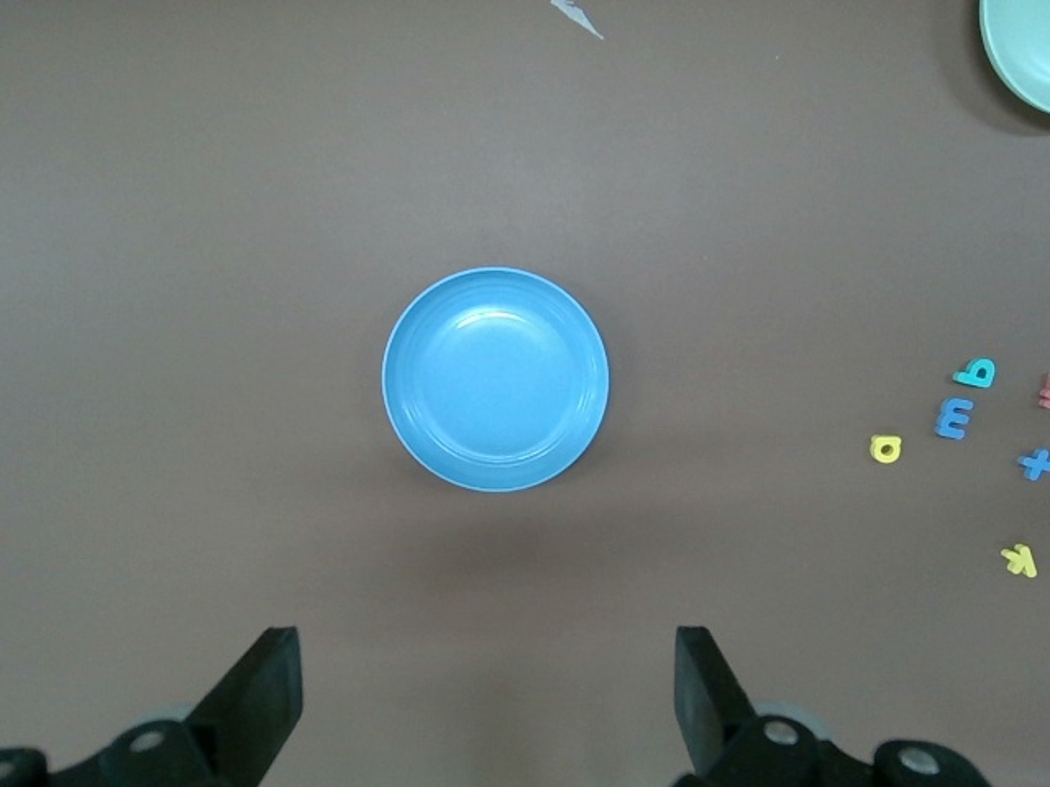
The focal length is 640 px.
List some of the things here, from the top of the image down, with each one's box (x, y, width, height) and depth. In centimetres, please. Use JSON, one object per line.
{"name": "blue plate", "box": [382, 267, 227, 225], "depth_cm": 57.2}
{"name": "yellow letter", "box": [870, 434, 32, 30], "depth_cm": 58.4}

